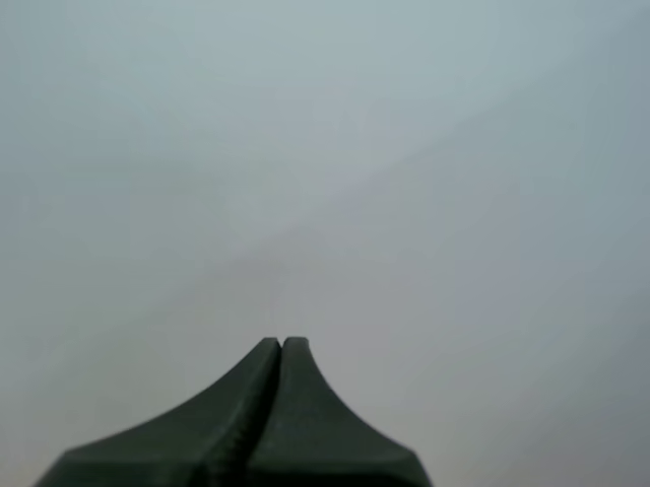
Camera-to-spot at <465, 380> range? -> 32.5cm.
In this picture, how far from the camera is the spot at <431, 264>? -> 27.1cm.
Range to the spot at <111, 113>? -> 23.2cm.
camera to the spot at <295, 367> distance pls -> 9.4cm.
What is the depth value of the spot at <52, 366>? -> 34.5cm.
Depth of the spot at <235, 133> from the viewer? -> 23.4cm.
what's the real distance the spot at <235, 133> to the spot at <111, 113> -> 7.5cm.
For this image, determine the depth of the spot at <551, 202>. -> 24.3cm.
